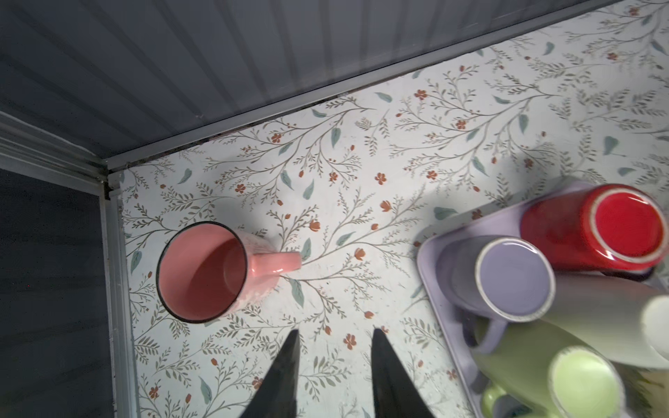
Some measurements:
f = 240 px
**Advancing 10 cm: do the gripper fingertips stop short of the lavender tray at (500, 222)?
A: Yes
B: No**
A

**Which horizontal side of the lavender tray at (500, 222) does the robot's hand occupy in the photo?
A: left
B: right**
A

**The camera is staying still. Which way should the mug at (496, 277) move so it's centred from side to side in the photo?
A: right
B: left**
B

